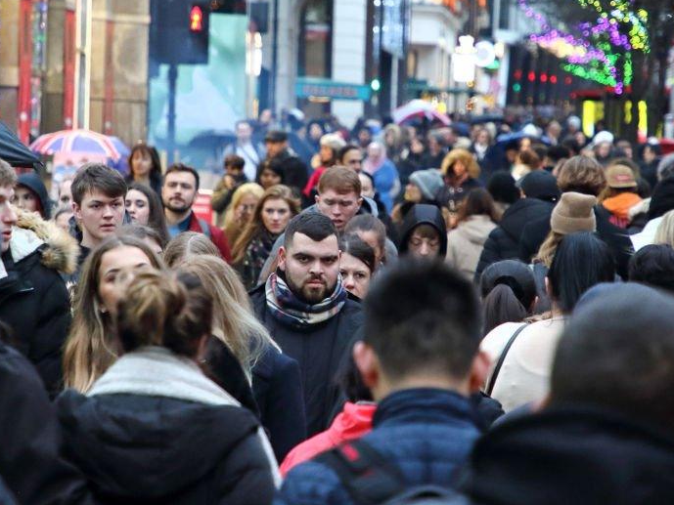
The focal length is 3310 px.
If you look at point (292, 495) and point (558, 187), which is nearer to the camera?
point (292, 495)

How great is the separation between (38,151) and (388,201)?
25.2 feet

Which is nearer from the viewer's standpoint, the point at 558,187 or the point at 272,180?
the point at 558,187

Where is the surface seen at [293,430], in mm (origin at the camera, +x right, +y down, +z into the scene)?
(-149, 616, 11453)

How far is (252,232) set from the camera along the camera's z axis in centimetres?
2255

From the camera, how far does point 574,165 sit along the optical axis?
73.0 ft

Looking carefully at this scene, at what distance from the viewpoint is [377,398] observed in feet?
22.1

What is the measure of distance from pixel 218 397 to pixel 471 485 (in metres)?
2.74

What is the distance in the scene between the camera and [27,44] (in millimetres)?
38563

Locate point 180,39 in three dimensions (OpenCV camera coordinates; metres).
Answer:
(-2.25, -3.07, 47.62)

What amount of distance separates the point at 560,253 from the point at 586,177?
965 cm

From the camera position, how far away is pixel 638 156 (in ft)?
217

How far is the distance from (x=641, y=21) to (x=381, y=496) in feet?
192

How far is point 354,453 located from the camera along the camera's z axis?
644 centimetres

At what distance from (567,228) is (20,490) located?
1184 centimetres

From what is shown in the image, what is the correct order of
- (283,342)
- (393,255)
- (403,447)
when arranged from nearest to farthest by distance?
(403,447) → (283,342) → (393,255)

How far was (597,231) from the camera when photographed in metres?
20.8

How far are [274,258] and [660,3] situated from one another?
860 inches

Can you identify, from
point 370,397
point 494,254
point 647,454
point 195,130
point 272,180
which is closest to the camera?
point 647,454

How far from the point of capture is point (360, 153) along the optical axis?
103 ft

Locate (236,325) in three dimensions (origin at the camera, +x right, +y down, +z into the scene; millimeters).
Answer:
(-337, 245, 11057)

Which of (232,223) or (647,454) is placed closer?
(647,454)

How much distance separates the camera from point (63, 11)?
141 ft
